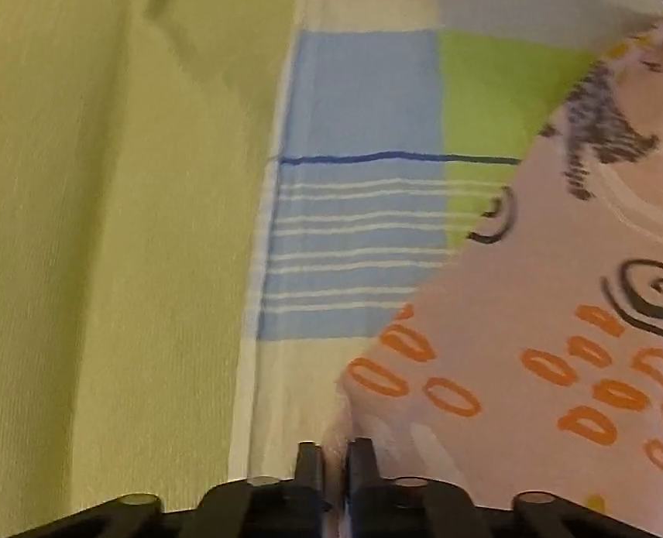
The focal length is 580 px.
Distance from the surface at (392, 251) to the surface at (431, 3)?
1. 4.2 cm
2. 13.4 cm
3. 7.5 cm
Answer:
2.
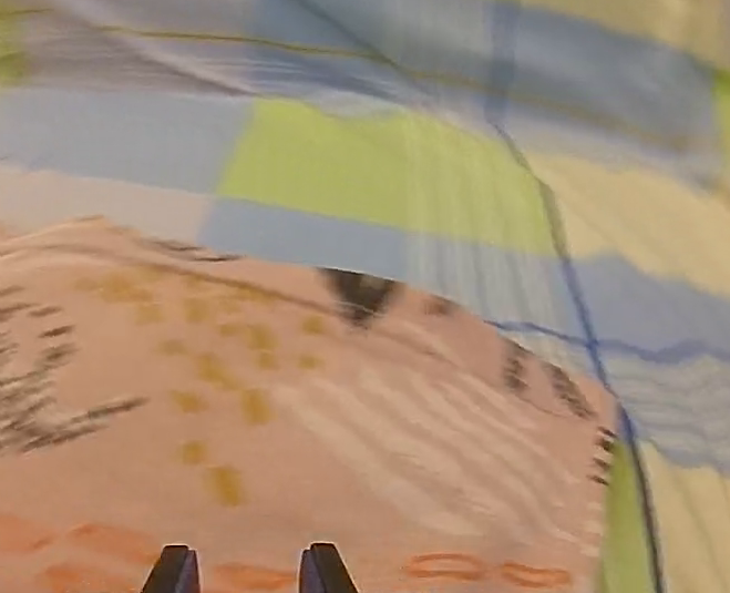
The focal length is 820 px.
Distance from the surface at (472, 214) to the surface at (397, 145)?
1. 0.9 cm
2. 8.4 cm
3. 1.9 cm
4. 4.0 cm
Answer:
2.
